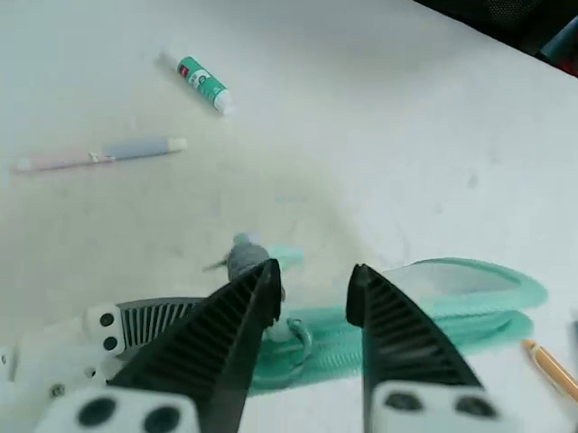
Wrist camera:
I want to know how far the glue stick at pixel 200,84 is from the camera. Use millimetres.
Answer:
About 358 millimetres from the camera.
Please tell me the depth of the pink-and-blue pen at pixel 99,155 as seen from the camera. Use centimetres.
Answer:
Estimated at 34.2 centimetres.
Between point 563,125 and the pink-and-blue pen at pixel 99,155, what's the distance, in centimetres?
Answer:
Close to 42.1 centimetres.
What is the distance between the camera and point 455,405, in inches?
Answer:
Roughly 2.9 inches from the viewpoint.
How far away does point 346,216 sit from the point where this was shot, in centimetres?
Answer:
Roughly 35.5 centimetres.
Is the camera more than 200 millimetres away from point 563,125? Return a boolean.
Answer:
true
